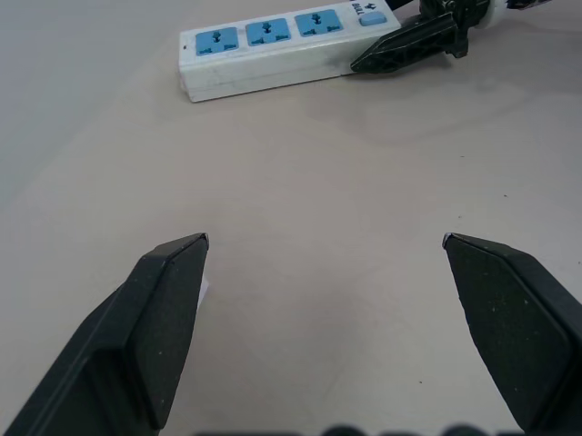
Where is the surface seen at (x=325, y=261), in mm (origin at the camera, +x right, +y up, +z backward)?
(20, -24, -208)

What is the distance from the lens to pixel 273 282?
0.663 ft

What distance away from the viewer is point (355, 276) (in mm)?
200

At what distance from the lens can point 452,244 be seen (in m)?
0.10

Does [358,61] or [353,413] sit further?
[358,61]

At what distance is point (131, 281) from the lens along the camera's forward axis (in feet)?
0.23

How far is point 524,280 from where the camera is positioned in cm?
6.9

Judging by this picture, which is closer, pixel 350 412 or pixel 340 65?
pixel 350 412

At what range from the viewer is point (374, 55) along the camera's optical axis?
0.27 meters

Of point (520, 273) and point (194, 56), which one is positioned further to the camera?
point (194, 56)

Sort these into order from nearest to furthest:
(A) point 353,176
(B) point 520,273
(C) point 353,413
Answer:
(B) point 520,273 → (C) point 353,413 → (A) point 353,176

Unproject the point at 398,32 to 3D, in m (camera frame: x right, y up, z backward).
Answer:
(0.079, 0.136, -0.260)

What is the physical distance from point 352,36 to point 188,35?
0.13 metres

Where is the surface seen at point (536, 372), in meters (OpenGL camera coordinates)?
(0.045, -0.028, -0.065)

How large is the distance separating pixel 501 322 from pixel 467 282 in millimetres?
16

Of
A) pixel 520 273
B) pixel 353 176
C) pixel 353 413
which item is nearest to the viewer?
pixel 520 273

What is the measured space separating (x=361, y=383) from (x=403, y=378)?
0.02 metres

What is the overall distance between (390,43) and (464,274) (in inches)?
8.84

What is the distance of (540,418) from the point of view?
0.213ft

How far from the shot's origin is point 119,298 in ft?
0.22

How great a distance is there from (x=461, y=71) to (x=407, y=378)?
24.3 centimetres

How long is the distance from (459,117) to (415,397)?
0.20 m

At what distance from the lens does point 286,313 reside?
0.626 ft
